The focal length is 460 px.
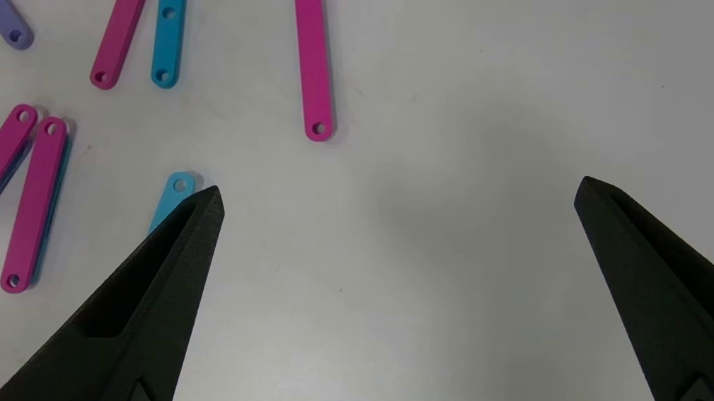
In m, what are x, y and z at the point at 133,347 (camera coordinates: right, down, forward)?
(-0.037, 0.024, 0.076)

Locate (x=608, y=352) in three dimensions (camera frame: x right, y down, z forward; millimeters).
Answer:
(170, 103, 303)

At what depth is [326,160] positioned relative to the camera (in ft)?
1.113

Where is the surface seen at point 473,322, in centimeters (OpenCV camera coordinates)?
(8.0, 8.3, 31.1)

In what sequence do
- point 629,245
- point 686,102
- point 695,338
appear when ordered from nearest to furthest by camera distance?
1. point 695,338
2. point 629,245
3. point 686,102

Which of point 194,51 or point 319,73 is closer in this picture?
point 319,73

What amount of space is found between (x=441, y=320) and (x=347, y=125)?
6.12 inches

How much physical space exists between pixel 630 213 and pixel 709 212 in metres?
0.282

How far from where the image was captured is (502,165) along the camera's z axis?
332mm

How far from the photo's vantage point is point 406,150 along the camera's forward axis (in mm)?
337

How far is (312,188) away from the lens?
0.336 metres

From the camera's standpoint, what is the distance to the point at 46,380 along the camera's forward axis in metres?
0.069

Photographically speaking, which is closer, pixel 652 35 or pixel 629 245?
pixel 629 245

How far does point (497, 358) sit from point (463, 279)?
0.188ft

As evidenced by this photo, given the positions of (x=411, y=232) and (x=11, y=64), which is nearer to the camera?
(x=411, y=232)

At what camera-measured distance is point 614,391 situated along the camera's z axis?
29.8cm

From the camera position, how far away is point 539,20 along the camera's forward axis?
35.1cm

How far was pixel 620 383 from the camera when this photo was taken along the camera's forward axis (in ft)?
0.980

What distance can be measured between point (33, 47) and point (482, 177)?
36.4cm

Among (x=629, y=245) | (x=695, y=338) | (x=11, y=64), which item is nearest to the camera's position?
(x=695, y=338)

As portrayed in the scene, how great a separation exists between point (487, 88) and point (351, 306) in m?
0.188

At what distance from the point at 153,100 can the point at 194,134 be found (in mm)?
44

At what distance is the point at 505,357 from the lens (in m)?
0.306
